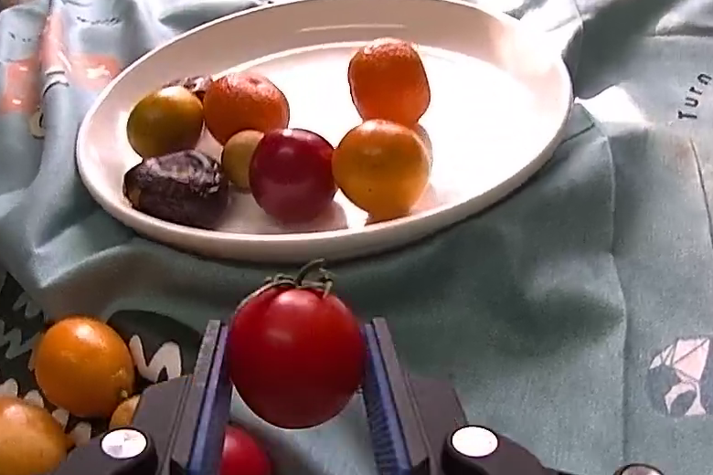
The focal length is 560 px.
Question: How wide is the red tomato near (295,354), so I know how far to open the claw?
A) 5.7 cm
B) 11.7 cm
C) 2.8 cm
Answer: C)

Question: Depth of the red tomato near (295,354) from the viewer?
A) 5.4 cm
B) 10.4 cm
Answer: B)

